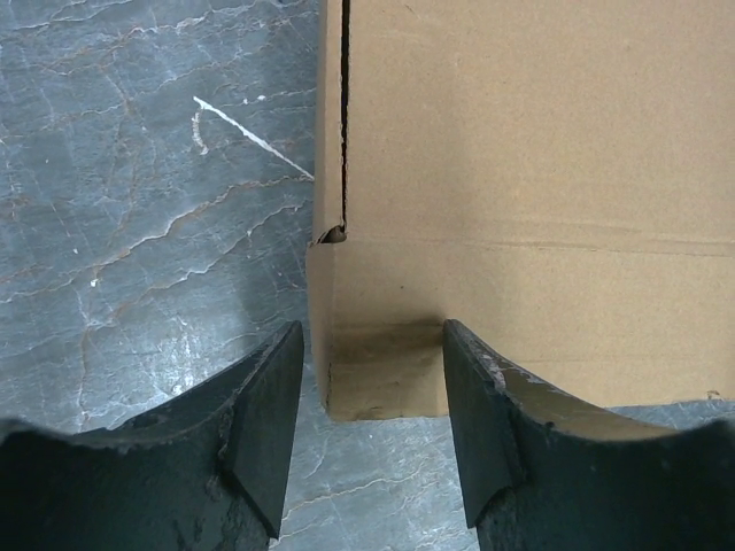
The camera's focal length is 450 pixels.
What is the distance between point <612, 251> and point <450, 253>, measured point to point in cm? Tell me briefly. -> The 3D distance between point <612, 251> and point <450, 253> comes to 6.2 centimetres.
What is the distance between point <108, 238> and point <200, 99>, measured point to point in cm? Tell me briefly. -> The 3D distance between point <108, 238> and point <200, 99> comes to 7.0 centimetres.
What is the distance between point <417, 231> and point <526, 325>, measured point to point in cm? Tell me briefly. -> The 3D distance between point <417, 231> and point <526, 325> comes to 5.1 centimetres.
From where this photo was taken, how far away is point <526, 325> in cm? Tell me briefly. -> Point <526, 325> is at a depth of 15.4 centimetres.
